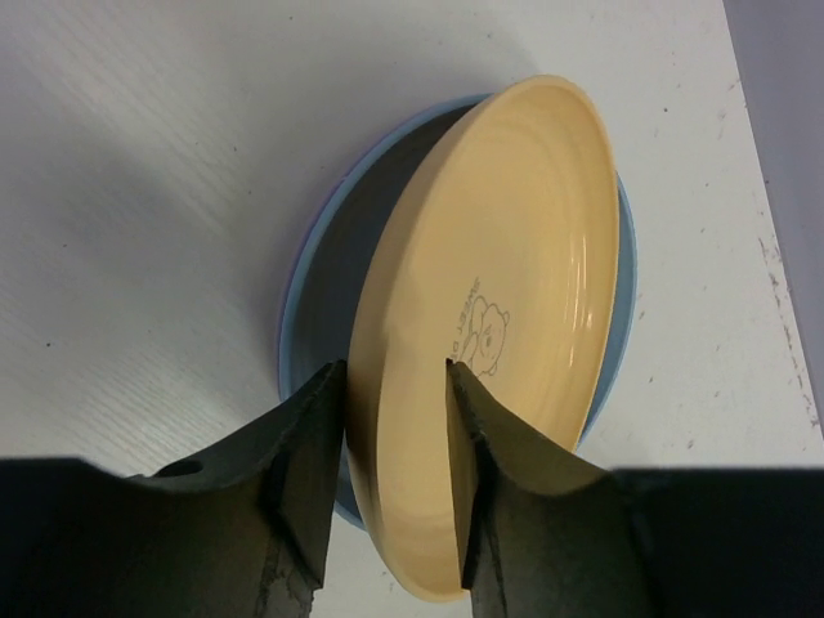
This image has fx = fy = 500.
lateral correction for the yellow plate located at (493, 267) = right
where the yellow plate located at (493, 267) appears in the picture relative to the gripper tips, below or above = above
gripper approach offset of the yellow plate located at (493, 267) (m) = 0.079
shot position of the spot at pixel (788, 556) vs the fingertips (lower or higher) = lower
